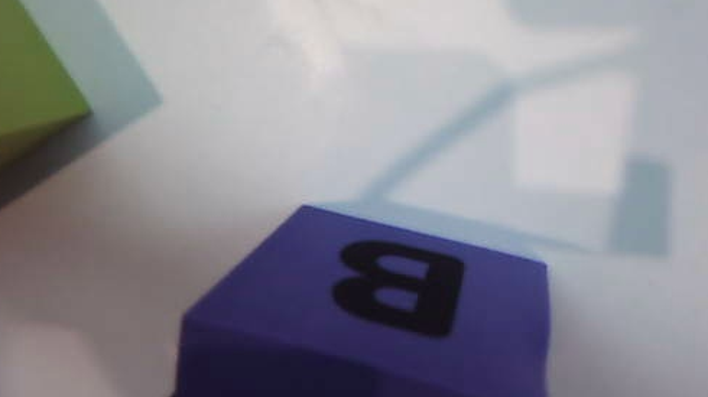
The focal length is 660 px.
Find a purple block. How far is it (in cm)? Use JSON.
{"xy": [367, 355], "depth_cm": 8.1}
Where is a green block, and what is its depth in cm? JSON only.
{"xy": [18, 93], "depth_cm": 11.7}
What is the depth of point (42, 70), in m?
0.125
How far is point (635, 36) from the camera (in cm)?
11.5
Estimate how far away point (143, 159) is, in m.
0.135
